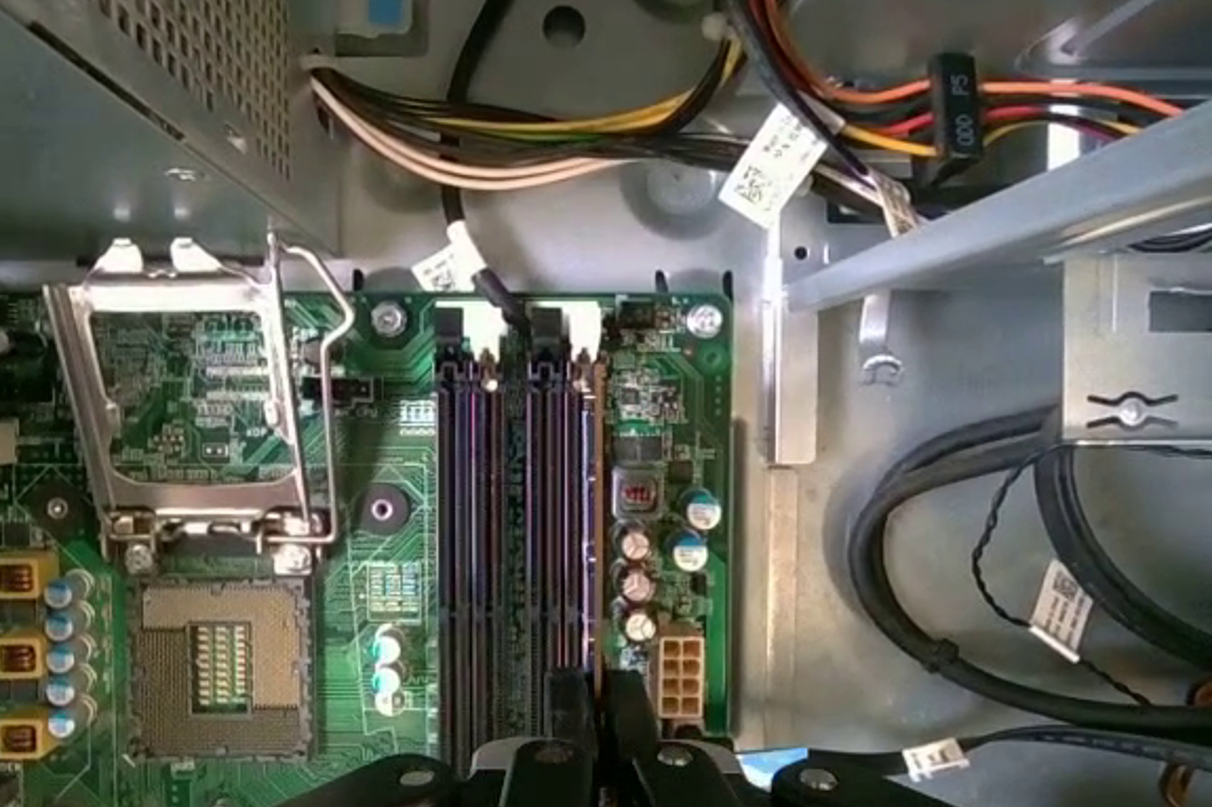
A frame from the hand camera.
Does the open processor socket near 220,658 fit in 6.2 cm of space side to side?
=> yes
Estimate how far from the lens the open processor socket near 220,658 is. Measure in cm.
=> 19.2 cm
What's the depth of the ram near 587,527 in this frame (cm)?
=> 18.3 cm
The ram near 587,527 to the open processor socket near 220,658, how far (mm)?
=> 90 mm
